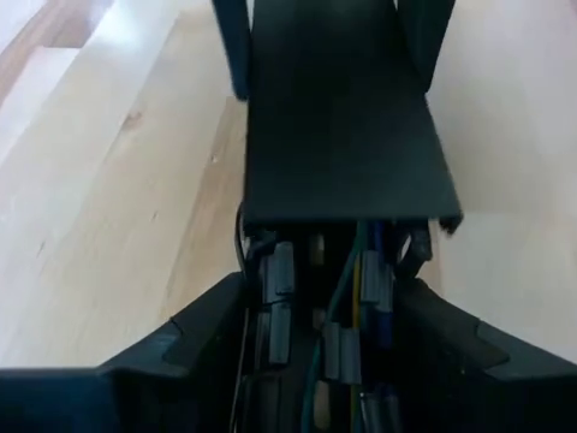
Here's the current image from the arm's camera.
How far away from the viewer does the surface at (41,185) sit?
~15.4 centimetres
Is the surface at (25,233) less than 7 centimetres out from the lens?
no
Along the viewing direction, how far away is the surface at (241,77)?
~11.3 centimetres
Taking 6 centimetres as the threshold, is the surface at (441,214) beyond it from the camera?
yes
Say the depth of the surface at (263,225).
~8.4 centimetres
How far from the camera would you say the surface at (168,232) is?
~14.2 centimetres
